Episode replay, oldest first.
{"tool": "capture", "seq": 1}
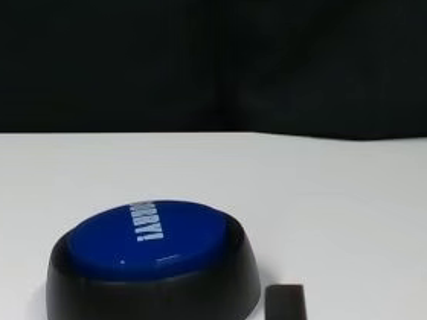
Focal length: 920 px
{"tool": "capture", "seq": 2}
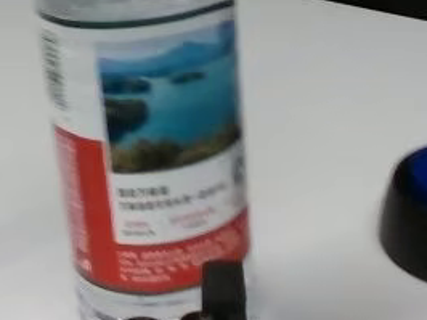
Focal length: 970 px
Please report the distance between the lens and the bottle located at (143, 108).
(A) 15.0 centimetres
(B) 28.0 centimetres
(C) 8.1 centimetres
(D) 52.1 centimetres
(B)

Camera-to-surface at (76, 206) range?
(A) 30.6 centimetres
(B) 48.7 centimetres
(A)

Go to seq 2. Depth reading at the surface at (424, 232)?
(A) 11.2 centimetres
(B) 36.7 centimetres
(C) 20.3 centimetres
(B)

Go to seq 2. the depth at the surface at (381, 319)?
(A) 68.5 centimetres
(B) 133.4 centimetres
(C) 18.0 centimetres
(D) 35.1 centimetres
(D)

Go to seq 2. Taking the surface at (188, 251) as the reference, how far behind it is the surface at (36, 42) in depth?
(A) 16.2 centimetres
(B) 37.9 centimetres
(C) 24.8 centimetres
(B)

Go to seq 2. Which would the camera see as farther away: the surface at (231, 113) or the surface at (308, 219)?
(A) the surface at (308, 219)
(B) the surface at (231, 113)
(A)

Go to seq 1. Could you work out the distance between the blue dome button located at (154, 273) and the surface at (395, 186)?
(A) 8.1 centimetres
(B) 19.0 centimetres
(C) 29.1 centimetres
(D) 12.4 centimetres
(B)

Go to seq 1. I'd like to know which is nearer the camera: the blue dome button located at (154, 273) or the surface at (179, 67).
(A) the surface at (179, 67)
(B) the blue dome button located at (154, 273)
(B)

